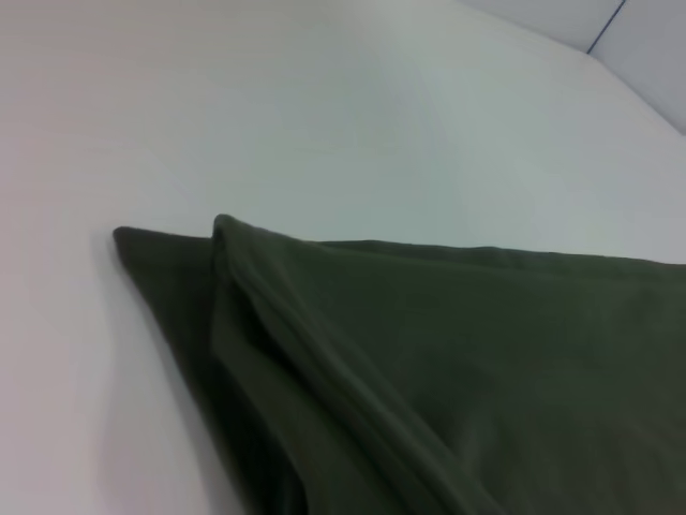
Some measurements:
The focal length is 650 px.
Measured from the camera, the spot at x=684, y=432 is 35.1 centimeters away.
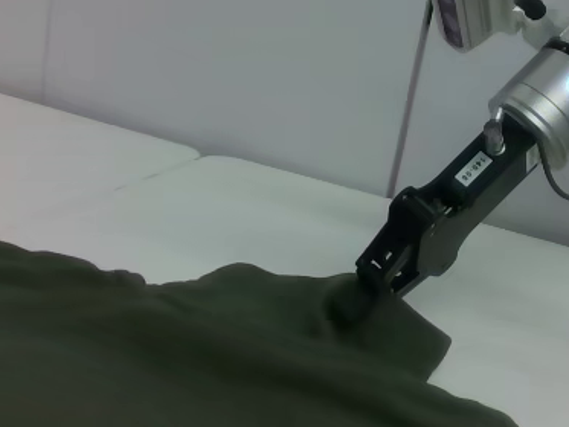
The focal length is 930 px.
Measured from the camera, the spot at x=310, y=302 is 53.9 centimeters away.
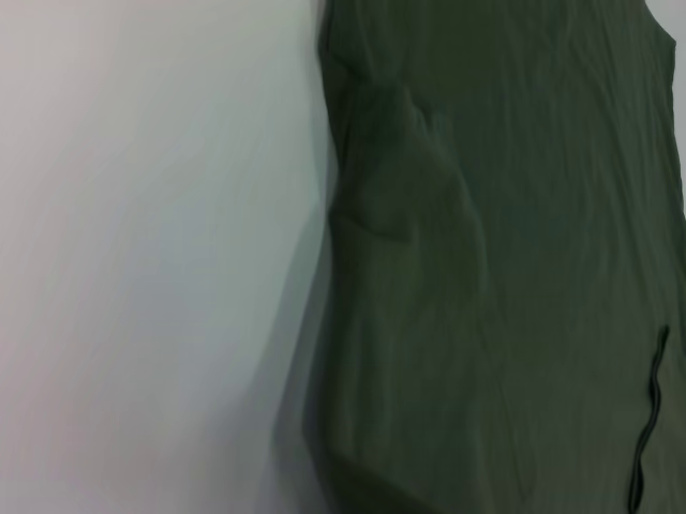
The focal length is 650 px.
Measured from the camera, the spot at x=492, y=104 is 35.6 centimeters away.
